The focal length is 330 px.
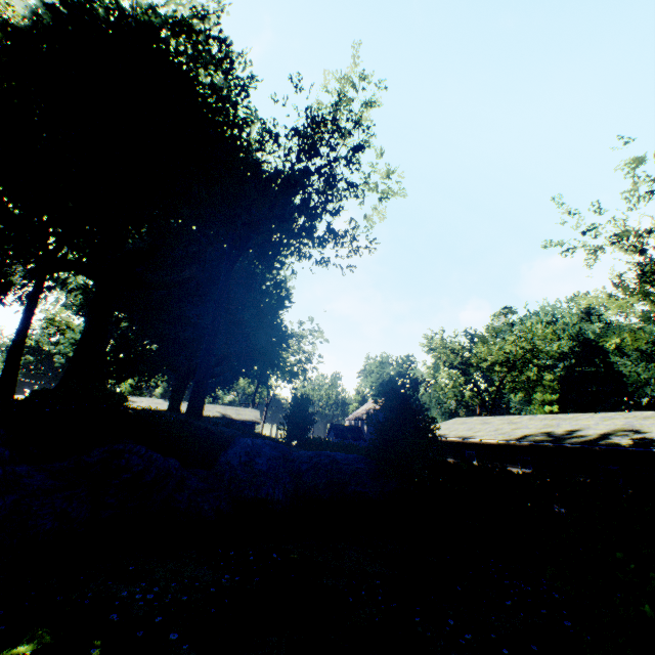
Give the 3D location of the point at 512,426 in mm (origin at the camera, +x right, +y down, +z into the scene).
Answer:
(13828, 7393, 24516)

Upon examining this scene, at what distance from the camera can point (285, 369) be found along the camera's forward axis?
6362cm

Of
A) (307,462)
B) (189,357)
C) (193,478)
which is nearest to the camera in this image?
(193,478)

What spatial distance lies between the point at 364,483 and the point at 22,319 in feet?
72.5

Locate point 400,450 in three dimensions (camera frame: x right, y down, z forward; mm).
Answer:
(2781, 4686, 12445)

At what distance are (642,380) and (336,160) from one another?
64764 millimetres

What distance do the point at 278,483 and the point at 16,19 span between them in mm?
25551

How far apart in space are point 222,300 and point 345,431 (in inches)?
1737

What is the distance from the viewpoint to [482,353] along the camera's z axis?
144 feet

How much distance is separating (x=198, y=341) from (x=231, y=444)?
26.3m

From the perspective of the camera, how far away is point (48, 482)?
8656 millimetres

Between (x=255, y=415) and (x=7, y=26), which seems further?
(x=255, y=415)

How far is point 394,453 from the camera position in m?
12.4

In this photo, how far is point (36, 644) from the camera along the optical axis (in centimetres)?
416

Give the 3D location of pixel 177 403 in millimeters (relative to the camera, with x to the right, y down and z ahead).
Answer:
(-18370, 9342, 40125)

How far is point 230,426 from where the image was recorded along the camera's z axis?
15.7m

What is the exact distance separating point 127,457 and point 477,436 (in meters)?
22.6

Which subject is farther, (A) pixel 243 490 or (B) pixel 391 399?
(B) pixel 391 399

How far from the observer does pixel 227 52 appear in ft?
68.0

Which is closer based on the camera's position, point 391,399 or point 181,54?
point 391,399

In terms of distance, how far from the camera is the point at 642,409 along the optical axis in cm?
7244

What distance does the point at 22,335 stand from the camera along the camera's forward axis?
64.3 feet

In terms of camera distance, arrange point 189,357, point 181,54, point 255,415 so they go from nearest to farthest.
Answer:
point 181,54 < point 189,357 < point 255,415
